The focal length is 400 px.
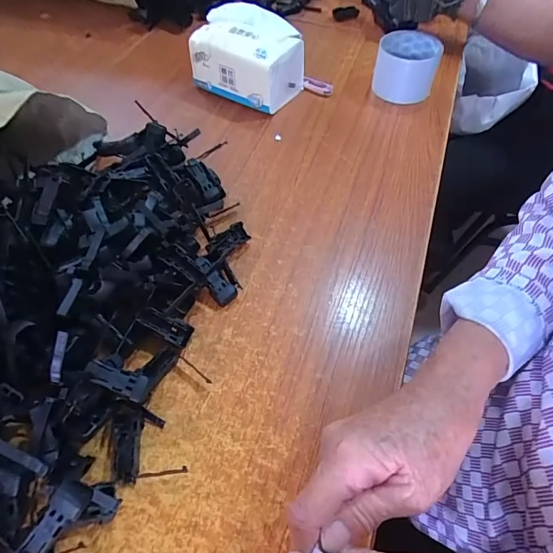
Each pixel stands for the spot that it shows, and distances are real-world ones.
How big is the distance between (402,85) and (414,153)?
11.9 cm

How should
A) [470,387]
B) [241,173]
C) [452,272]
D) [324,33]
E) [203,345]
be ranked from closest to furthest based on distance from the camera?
[470,387] < [203,345] < [241,173] < [324,33] < [452,272]

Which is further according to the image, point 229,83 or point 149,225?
point 229,83

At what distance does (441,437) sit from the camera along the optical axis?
8.71 inches

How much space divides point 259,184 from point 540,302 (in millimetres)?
310

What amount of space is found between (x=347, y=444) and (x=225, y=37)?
50.3 cm

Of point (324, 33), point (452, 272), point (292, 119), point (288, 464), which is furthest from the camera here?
point (452, 272)

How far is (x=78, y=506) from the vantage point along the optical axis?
24.0 cm

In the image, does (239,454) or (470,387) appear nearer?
(470,387)

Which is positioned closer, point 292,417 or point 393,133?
point 292,417

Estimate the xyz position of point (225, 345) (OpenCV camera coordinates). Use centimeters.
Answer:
(-4.5, 6.0, 35.3)

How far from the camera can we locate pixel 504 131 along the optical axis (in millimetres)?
691

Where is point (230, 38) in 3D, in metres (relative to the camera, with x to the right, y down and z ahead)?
(-0.059, -0.301, 0.510)

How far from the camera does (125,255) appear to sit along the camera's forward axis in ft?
1.13

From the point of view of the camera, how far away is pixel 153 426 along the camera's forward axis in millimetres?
312

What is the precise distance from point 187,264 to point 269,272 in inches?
3.18

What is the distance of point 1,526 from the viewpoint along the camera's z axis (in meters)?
0.24

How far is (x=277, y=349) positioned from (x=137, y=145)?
0.964 feet

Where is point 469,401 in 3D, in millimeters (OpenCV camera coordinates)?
(114, 74, 234)

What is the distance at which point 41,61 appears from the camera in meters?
0.66

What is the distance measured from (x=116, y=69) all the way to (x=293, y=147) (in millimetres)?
368

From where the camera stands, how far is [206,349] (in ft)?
1.15

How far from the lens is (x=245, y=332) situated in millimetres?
361
